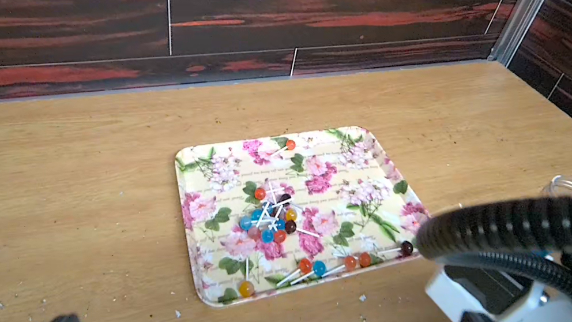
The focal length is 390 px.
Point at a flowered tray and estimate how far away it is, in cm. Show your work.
Pixel: (353, 202)
Endpoints: (186, 229), (415, 195)
Apparent span = √((415 - 186)² + (229 - 195)²) = 232 px
True span ≈ 29.4 cm
Depth = focal length × true span / apparent span = 390 × 29.4 / 232 = 49.4 cm
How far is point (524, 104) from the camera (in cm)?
72.2
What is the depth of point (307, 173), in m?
0.522
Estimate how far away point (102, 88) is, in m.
0.616
